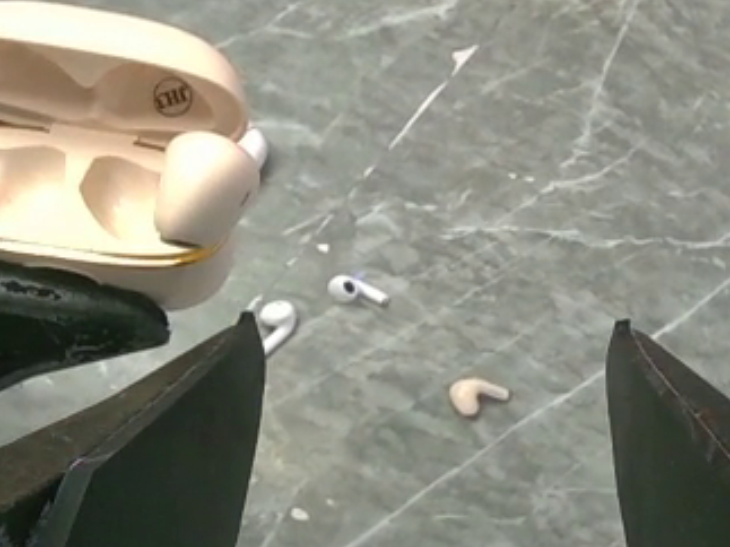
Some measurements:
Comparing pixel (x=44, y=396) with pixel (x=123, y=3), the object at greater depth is pixel (x=123, y=3).
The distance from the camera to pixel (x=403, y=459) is 44.7 cm.
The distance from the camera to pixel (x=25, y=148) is 15.6 cm.
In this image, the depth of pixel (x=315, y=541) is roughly 42.8 cm.
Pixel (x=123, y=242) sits 15.0 cm from the camera.
